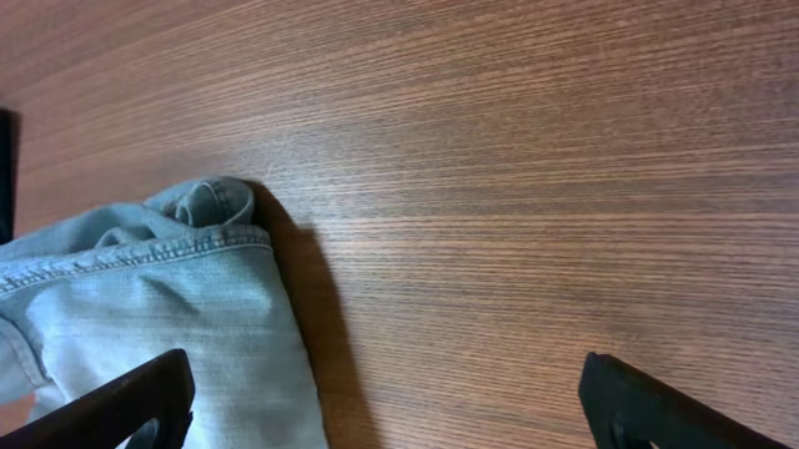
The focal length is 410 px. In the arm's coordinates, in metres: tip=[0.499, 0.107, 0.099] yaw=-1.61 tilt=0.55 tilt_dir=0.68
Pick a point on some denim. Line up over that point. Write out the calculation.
Denim: pixel (145, 278)
Where the gripper would land: (480, 291)
Offset right in the image ≈ -0.174 m
Offset up in the image ≈ 0.001 m
Image right, in the arm's axes = (cos(yaw), sin(yaw)) = (cos(-1.61), sin(-1.61)) = (-0.039, -0.999)
Image up, in the arm's axes = (-sin(yaw), cos(yaw)) = (0.999, -0.039)
Move = offset right × image right + offset up × image up = -0.174 × (-0.039, -0.999) + 0.001 × (0.999, -0.039) = (0.008, 0.174) m
Goal = tip + move = (0.499, 0.107) + (0.008, 0.174) = (0.507, 0.281) m
Length of the move = √(0.008² + 0.174²) = 0.174 m
Lined up already (within 0.02 m)? 0.174 ≥ 0.02, so no
